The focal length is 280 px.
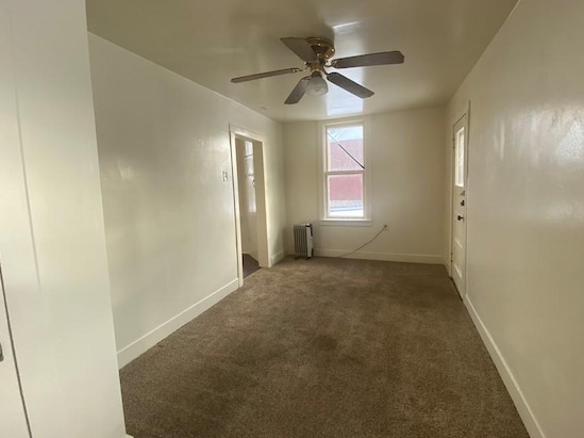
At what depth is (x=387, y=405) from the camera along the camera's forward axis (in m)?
1.69

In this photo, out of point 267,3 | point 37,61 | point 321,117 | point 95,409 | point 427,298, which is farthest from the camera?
point 321,117

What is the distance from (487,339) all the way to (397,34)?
2.37 metres

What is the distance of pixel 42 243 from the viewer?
111cm

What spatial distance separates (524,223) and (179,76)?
2.95m

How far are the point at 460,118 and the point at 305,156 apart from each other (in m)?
2.44

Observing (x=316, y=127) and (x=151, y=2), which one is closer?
(x=151, y=2)

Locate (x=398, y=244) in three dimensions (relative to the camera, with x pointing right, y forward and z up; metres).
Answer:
(1.72, 4.47, -0.40)

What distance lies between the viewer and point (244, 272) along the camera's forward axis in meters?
4.38

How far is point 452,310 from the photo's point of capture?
2.78 meters

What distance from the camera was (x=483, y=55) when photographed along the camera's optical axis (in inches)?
85.1

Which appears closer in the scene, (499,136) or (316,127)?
(499,136)

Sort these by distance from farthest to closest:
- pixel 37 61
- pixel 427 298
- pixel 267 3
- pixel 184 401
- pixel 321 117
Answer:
pixel 321 117 → pixel 427 298 → pixel 184 401 → pixel 267 3 → pixel 37 61

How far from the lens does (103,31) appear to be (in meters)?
1.89

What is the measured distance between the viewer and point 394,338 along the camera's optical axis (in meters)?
2.37

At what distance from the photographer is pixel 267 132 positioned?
4387mm

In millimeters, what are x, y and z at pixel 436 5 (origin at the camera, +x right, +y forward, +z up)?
(862, 1578, 1267)

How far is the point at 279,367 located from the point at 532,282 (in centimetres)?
169

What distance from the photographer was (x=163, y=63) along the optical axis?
2397 millimetres

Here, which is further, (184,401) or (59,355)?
(184,401)

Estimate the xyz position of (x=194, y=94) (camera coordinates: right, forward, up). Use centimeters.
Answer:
(-98, 284, 126)

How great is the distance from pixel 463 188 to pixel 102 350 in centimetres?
334

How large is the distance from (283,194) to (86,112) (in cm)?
384
